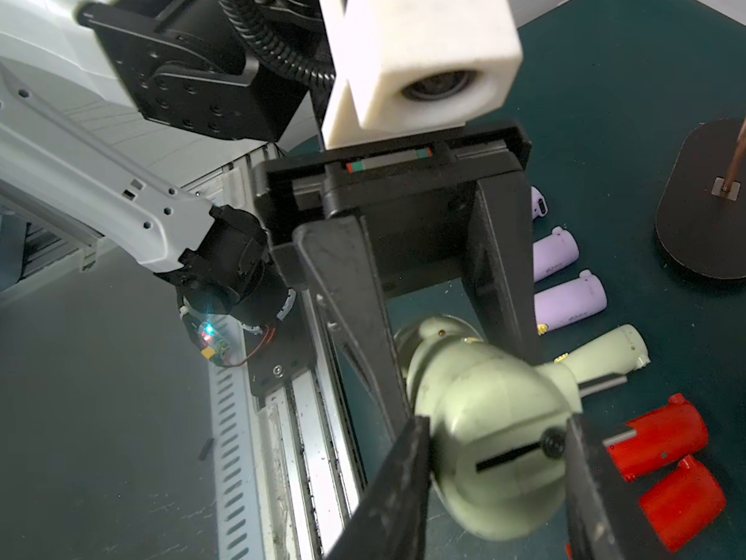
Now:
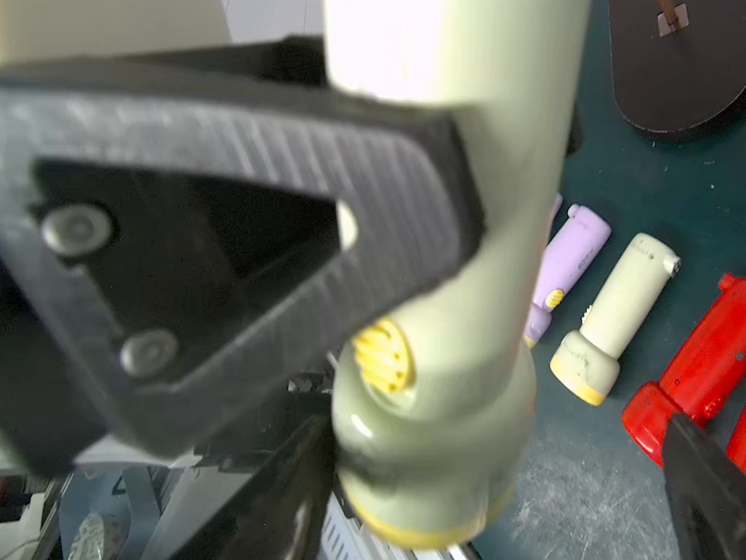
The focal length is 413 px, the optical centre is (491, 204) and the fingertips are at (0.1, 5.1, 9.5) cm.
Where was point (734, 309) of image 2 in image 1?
[675, 421]
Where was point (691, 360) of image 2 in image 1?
[627, 438]
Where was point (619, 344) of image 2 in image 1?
[573, 395]
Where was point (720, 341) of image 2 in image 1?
[654, 437]
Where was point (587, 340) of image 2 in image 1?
[550, 378]
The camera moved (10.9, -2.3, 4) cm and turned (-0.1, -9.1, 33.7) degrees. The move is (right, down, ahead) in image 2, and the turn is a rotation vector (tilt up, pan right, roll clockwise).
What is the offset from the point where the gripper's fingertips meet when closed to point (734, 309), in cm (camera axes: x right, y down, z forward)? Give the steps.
Same point in image 1: (675, 421)
Lens distortion: small, but non-square pixels can throw off triangulation
Depth ~ 25.9 cm
Right of the camera ~ 15.2 cm
Down from the camera ~ 6.2 cm
Offset = (right, down, depth) - fingertips = (15.2, 6.2, 25.9) - (0.1, 5.1, 9.5) = (15.1, 1.1, 16.4) cm
Between the fingers? no
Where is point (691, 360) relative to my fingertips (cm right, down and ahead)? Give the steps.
Same point in image 1: (627, 438)
Lens distortion: small, but non-square pixels can throw off triangulation
Depth ~ 26.3 cm
Right of the camera ~ 12.7 cm
Down from the camera ~ 9.3 cm
Offset = (right, down, depth) - fingertips = (12.7, 9.3, 26.3) - (0.1, 5.1, 9.5) = (12.6, 4.2, 16.8) cm
Between the fingers? no
